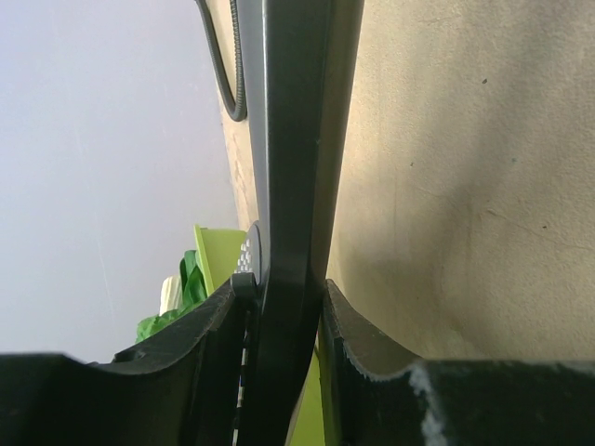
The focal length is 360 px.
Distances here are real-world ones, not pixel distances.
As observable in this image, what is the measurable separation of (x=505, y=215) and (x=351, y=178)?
0.101 metres

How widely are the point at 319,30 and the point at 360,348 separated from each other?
0.063 metres

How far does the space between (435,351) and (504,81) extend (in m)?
0.106

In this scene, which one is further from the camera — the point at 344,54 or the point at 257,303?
the point at 257,303

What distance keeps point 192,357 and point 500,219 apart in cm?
9.3

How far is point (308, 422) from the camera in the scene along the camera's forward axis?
0.257 metres

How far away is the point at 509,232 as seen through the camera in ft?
0.349

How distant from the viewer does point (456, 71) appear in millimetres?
115

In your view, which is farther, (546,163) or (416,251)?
(416,251)

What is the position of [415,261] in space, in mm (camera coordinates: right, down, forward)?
(48, 15, 154)

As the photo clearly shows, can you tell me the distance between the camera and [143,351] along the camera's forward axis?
7.4 cm

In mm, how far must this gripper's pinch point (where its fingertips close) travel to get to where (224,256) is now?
255

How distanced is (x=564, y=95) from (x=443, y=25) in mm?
50

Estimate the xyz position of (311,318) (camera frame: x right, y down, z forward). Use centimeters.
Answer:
(0.3, 2.9, 11.3)

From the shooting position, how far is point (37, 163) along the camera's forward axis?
0.559 meters

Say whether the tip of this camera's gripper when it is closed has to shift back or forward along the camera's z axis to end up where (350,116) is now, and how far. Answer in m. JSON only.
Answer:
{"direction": "forward", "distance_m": 0.040}

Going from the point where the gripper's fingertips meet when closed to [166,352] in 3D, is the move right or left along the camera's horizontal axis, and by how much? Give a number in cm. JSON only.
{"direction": "left", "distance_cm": 2.0}

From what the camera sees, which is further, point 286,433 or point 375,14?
point 375,14

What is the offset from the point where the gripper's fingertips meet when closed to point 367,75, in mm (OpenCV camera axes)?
(38, -94, 18)

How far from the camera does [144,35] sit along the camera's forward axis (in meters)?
0.601

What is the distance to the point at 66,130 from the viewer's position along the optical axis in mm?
570

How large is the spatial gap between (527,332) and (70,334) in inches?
26.25

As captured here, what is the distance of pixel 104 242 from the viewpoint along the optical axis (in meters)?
0.592

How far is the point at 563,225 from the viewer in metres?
0.090

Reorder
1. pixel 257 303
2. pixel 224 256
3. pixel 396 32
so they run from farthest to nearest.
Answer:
pixel 224 256 > pixel 396 32 > pixel 257 303

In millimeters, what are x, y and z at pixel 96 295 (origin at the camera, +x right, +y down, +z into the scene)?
(-341, 115, 591)

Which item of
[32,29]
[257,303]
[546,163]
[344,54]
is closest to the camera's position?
[344,54]
